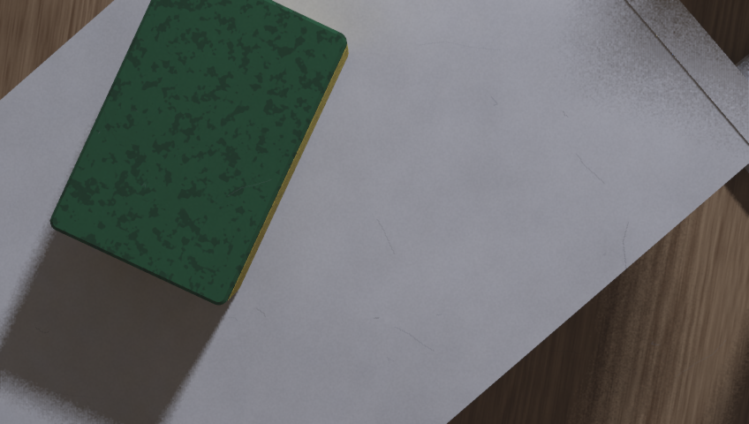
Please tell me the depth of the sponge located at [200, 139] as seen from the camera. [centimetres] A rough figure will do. 38
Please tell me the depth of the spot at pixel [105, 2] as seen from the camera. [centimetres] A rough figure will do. 60
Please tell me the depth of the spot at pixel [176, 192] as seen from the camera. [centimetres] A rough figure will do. 38
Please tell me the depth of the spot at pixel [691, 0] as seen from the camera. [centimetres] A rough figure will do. 60
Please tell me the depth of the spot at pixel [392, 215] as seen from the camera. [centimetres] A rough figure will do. 42
